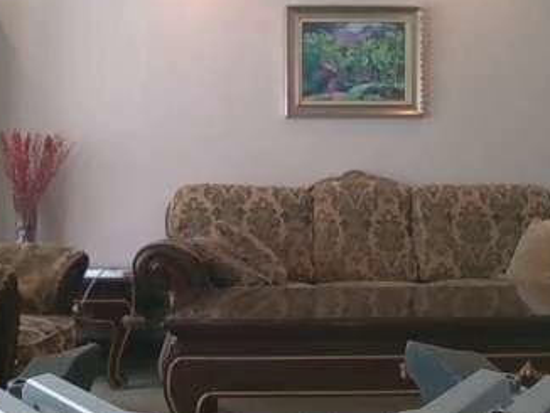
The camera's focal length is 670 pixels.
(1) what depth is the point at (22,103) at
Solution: Looks like 3.64 m.
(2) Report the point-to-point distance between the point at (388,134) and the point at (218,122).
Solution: Just about 0.96 m.
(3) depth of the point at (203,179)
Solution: 3.71 m.
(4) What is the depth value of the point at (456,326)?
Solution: The point at (456,326) sits about 1.71 m away.
